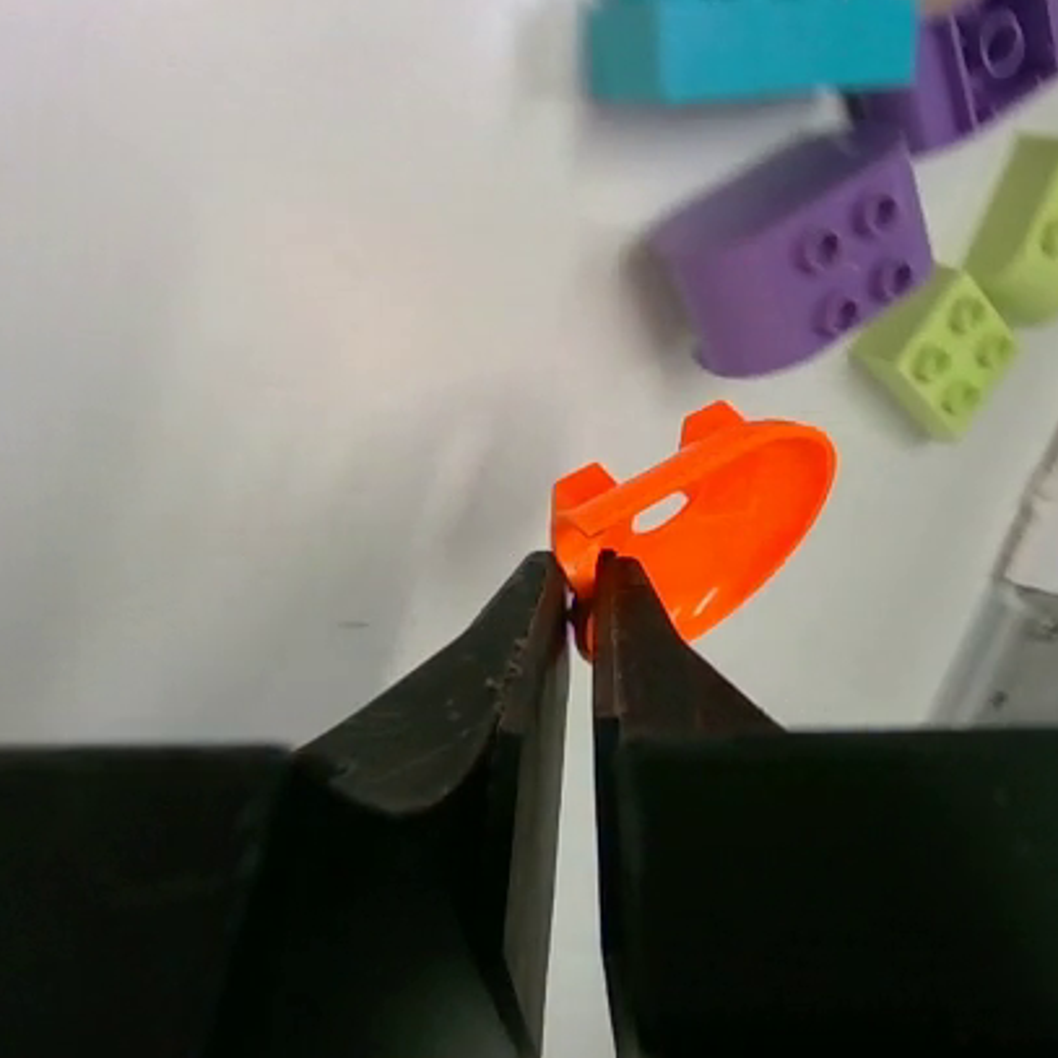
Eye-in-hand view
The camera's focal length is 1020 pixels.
**Which vertical line of a 3x3 composition grid lies farther from the teal lego at (742, 35): right or left?
(A) left
(B) right**
(A)

**Where should a robot be, right or left of the orange round lego at (755, 479), to push it away from the side edge of the picture it's nearest?
(A) left
(B) right**
(B)

